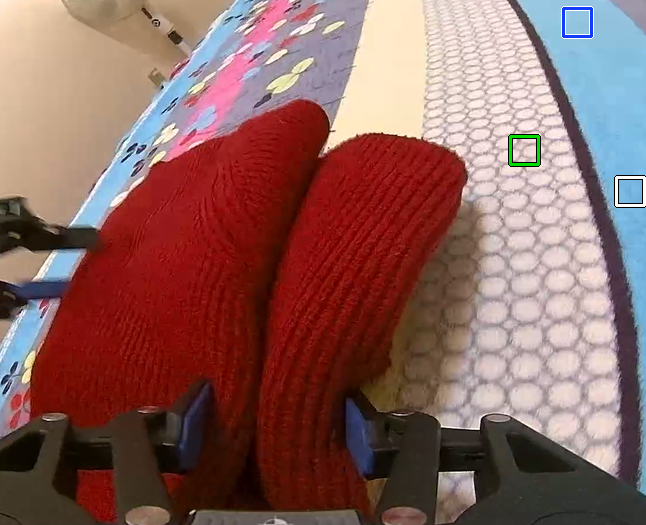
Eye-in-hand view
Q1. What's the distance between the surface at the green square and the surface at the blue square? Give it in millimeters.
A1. 199 millimeters.

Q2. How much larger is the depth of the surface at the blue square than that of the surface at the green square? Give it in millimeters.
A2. 58 millimeters.

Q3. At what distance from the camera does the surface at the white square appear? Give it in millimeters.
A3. 195 millimeters.

